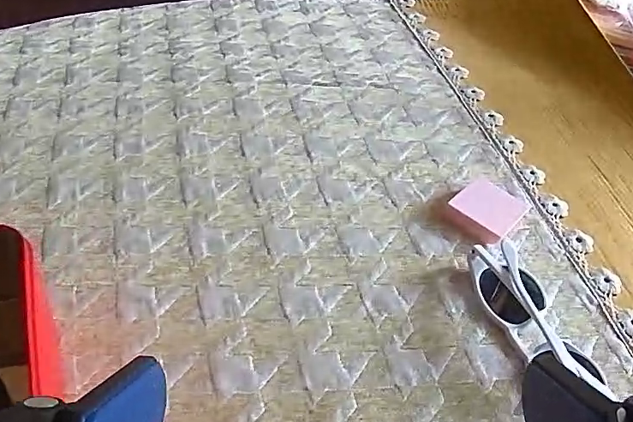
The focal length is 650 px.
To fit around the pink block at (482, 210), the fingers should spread 4cm.
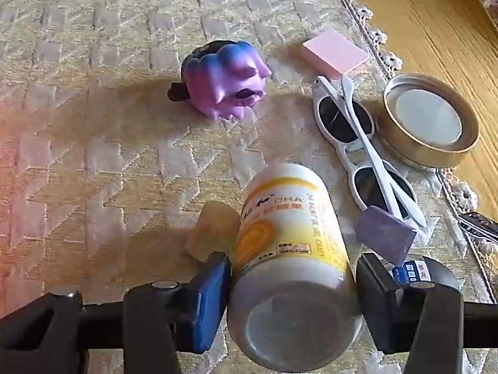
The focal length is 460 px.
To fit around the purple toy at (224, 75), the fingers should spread 5cm.
